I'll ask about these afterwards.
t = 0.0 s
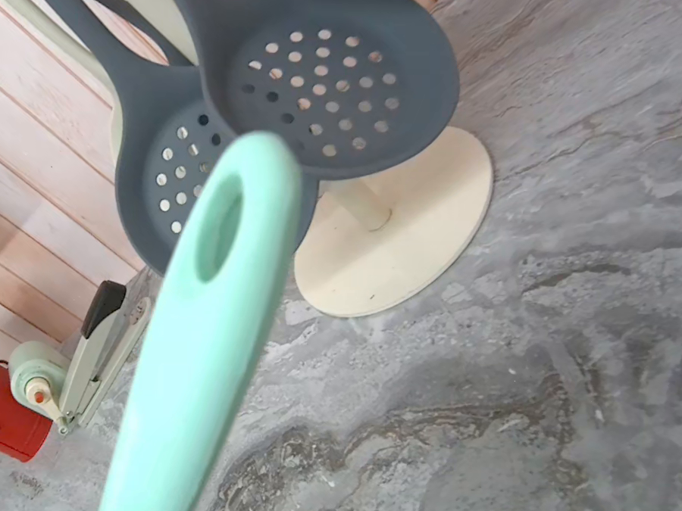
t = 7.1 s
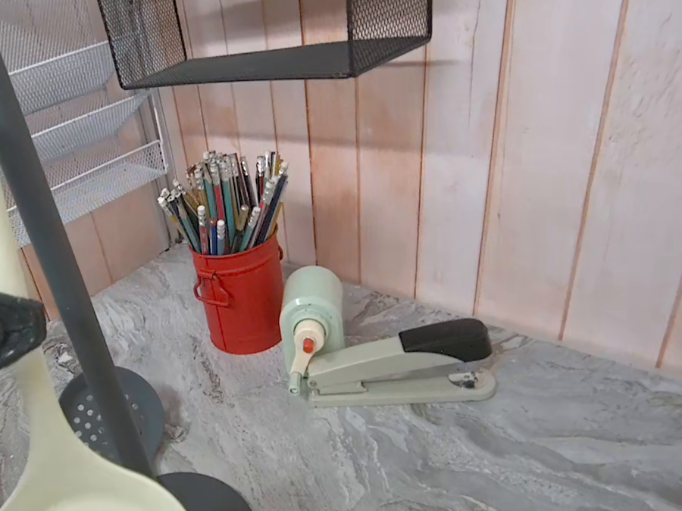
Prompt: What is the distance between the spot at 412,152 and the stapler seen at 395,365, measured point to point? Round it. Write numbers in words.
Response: Nine inches.

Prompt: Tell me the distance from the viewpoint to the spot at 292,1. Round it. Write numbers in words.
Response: Twenty-four inches.

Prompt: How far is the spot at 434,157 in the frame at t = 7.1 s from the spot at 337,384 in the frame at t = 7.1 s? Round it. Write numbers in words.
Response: Ten inches.

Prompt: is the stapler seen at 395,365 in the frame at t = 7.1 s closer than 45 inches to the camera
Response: Yep.

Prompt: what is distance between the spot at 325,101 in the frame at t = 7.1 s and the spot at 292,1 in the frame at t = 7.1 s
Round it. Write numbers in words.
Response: Four inches.

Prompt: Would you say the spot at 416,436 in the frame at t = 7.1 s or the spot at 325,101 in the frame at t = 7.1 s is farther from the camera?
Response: The spot at 325,101 in the frame at t = 7.1 s.

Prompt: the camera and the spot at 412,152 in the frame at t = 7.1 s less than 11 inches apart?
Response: Nope.

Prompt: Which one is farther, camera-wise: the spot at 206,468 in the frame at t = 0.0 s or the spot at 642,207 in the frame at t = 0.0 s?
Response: The spot at 642,207 in the frame at t = 0.0 s.

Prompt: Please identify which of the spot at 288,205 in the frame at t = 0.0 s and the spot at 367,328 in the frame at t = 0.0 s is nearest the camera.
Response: The spot at 288,205 in the frame at t = 0.0 s.

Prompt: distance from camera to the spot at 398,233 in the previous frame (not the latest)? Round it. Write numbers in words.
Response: Fourteen inches.

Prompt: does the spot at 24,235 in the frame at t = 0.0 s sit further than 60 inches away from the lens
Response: Nope.

